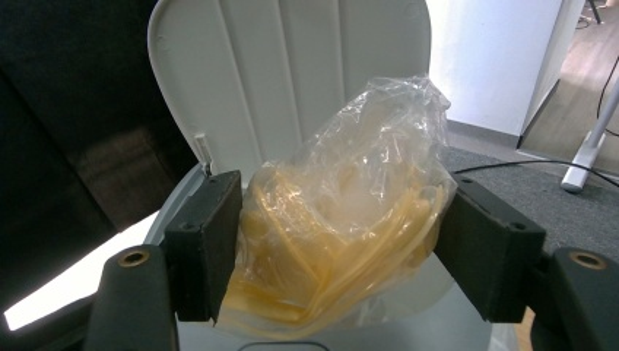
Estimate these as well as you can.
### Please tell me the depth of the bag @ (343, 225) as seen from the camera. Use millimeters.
Its depth is about 83 mm.

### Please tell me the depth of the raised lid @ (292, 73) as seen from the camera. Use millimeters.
Its depth is about 197 mm.

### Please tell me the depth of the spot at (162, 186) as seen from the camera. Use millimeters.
Its depth is about 1234 mm.

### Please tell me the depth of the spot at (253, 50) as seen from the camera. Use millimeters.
Its depth is about 189 mm.

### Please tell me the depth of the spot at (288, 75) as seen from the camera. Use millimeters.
Its depth is about 198 mm.

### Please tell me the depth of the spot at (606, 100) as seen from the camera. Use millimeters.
Its depth is about 1423 mm.

